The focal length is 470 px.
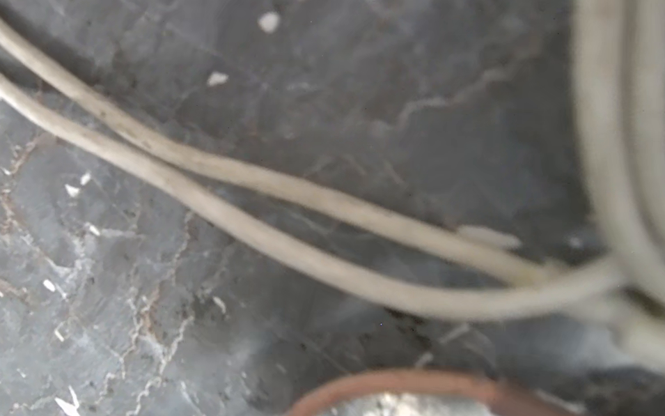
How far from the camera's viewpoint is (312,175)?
0.081 m

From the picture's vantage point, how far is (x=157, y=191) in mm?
92

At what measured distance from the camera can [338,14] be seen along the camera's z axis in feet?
0.232

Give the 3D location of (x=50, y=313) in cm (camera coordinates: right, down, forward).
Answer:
(-7.8, 2.7, 11.6)

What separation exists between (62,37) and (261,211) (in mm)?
52

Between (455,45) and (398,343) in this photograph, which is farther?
(398,343)

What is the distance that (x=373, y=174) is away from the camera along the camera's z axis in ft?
0.256

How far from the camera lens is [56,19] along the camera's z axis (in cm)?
8.2

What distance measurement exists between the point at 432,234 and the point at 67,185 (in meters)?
0.079

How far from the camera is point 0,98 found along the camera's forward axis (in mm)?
94

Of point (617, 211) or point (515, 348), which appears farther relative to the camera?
point (515, 348)

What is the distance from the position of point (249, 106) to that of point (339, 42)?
0.018m

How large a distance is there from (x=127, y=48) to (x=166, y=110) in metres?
0.013

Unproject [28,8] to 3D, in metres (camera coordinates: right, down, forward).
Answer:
(-0.061, -0.038, 0.083)

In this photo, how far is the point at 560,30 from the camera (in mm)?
65

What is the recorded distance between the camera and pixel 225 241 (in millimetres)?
92

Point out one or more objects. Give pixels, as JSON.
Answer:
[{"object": "white cable", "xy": [610, 65]}]
